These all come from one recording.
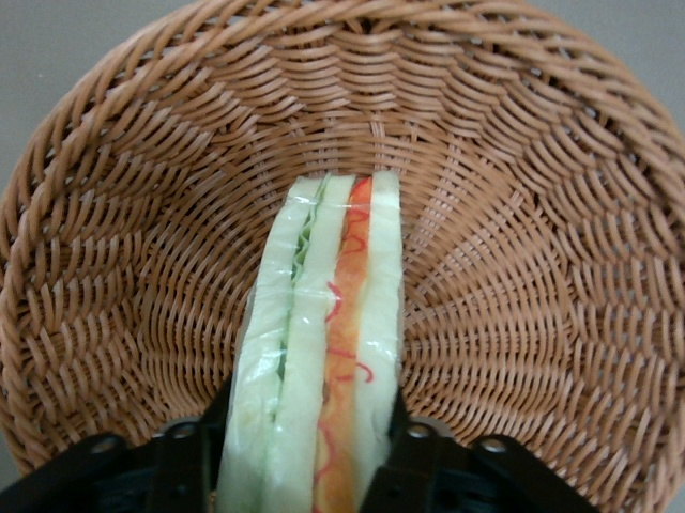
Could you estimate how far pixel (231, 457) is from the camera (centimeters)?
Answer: 11.2 centimeters
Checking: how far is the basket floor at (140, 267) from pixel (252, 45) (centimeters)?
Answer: 11.4 centimeters
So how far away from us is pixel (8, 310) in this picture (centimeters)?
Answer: 15.8 centimeters
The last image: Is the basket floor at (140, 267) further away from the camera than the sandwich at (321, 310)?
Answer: yes
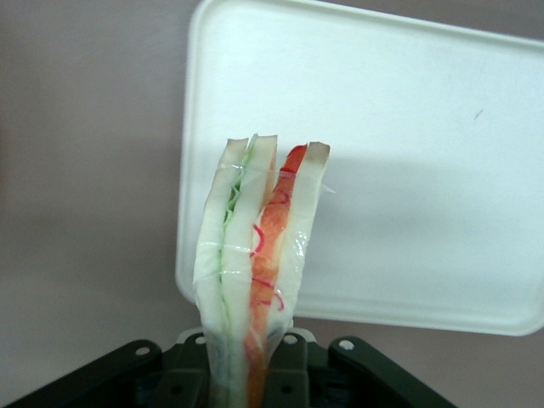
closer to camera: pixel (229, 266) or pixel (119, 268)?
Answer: pixel (229, 266)
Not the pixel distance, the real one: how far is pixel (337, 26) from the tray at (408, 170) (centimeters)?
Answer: 13.4 centimeters
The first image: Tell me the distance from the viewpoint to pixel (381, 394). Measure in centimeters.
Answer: 12.1 centimeters
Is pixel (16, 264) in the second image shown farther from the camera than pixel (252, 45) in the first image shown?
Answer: yes
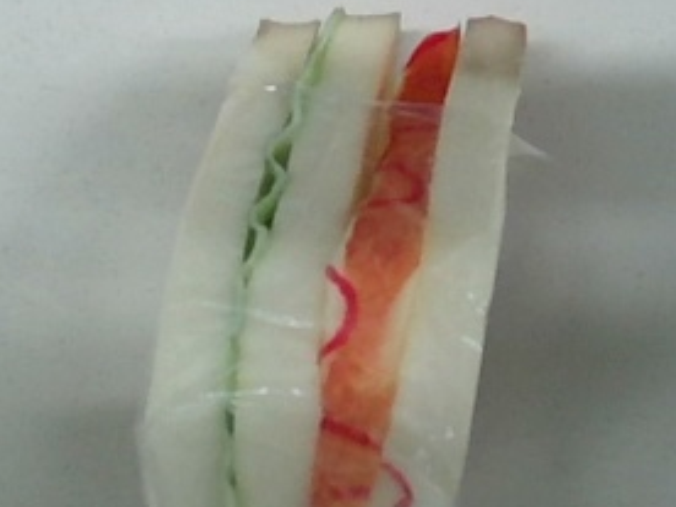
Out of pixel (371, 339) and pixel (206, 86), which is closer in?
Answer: pixel (371, 339)
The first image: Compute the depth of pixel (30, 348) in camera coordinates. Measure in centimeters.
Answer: 16.8 centimeters
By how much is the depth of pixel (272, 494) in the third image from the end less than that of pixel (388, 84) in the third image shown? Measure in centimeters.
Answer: 5.9 centimeters
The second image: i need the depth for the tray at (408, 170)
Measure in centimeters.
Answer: 29.3 centimeters
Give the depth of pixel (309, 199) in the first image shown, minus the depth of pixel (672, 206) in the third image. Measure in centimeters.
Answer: -5.9 centimeters
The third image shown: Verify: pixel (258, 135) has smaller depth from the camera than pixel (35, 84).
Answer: yes
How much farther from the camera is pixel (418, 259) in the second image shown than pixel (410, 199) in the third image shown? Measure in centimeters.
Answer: 18.1 centimeters
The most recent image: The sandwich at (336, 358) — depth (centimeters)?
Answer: 12.0 centimeters
